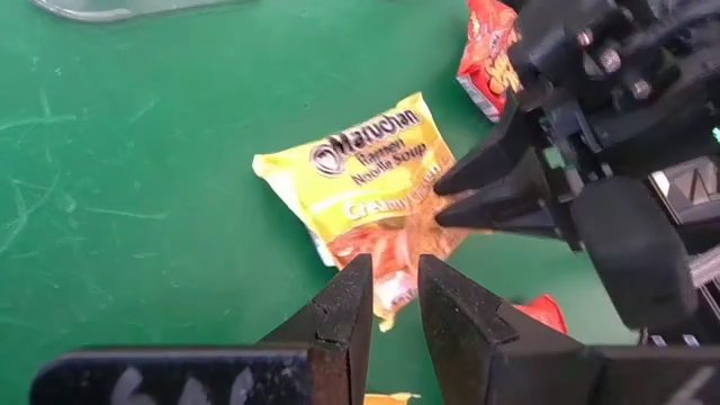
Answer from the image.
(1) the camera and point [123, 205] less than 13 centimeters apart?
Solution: No
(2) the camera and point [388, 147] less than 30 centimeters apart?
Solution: Yes
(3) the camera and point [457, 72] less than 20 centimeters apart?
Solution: No
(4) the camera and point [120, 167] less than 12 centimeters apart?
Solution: No
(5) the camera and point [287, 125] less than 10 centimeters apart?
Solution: No
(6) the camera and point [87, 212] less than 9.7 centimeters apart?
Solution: No
